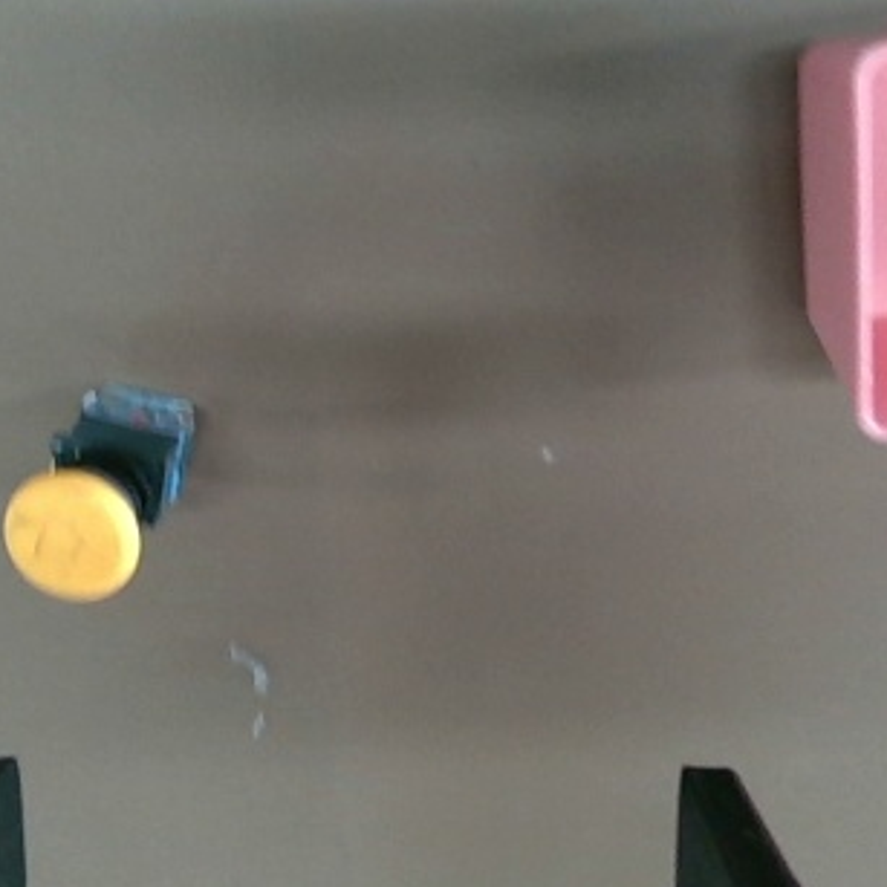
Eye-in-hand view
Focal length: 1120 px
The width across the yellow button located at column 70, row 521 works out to 38mm.
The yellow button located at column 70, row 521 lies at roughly 313mm from the camera.
